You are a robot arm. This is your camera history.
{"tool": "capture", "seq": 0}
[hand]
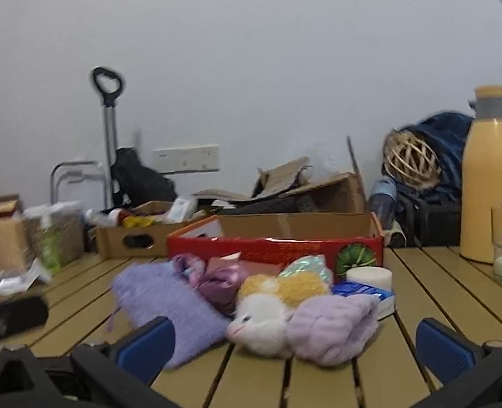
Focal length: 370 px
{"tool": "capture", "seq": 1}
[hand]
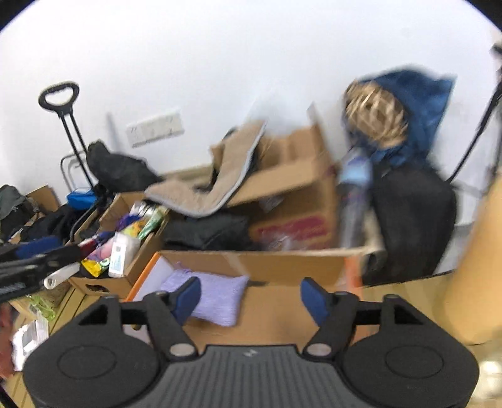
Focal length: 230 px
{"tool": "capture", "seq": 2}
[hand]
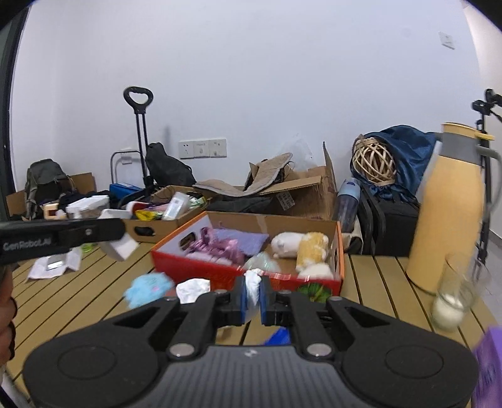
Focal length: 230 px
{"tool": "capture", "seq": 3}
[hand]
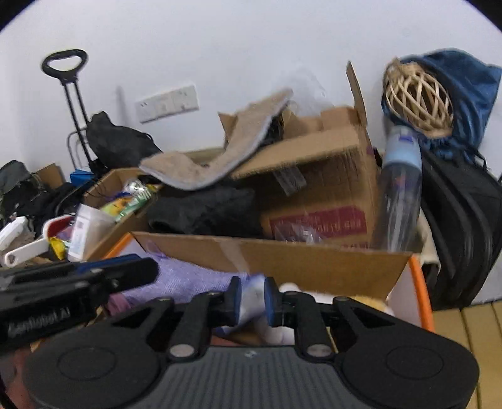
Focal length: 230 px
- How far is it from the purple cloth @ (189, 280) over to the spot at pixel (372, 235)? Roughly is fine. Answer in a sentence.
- A string stretched from the purple cloth @ (189, 280) to the spot at pixel (372, 235) would measure 262 mm.
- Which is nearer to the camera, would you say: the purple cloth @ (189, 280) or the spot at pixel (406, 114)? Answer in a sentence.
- Between the purple cloth @ (189, 280) and the spot at pixel (406, 114), the one that comes first in depth is the purple cloth @ (189, 280).
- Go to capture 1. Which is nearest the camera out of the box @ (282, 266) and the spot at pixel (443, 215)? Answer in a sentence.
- For the box @ (282, 266) versus the spot at pixel (443, 215), closer to the camera is the box @ (282, 266).
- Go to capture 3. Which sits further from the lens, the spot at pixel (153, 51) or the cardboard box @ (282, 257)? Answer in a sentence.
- Between the cardboard box @ (282, 257) and the spot at pixel (153, 51), the one lying at greater depth is the spot at pixel (153, 51).
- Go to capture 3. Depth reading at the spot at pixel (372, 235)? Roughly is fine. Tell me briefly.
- The spot at pixel (372, 235) sits 315 mm from the camera.
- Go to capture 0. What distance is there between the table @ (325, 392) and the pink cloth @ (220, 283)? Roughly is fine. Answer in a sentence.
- The distance of the table @ (325, 392) from the pink cloth @ (220, 283) is about 183 mm.
